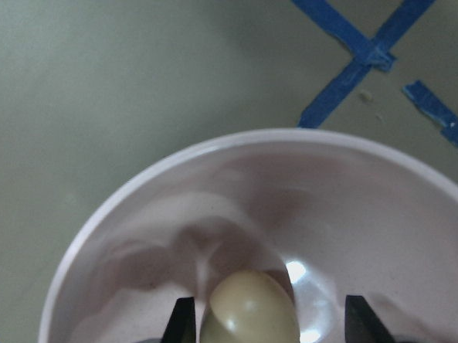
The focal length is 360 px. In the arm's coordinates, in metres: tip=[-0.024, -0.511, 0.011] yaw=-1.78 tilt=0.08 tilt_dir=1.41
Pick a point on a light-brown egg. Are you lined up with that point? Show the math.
Light-brown egg: at (248, 328)
Where the gripper would land: (268, 314)
Offset right in the picture ≈ -0.007 m
Offset up in the picture ≈ 0.006 m (measured parallel to the ground, though from here the point appears below the landing spot)
Picture right, in the arm's axes = (cos(yaw), sin(yaw)) = (cos(-1.78), sin(-1.78)) = (-0.208, -0.978)
Picture up, in the arm's axes = (-sin(yaw), cos(yaw)) = (0.978, -0.208)
Move = offset right * picture right + offset up * picture up = -0.007 * (-0.208, -0.978) + 0.006 * (0.978, -0.208) = (0.007, 0.006) m
New position = tip + move = (-0.024, -0.511) + (0.007, 0.006) = (-0.017, -0.505) m
Distance to move = sqrt(0.007^2 + 0.006^2) = 0.009 m
Lined up (within 0.02 m)? 0.009 < 0.02, so yes
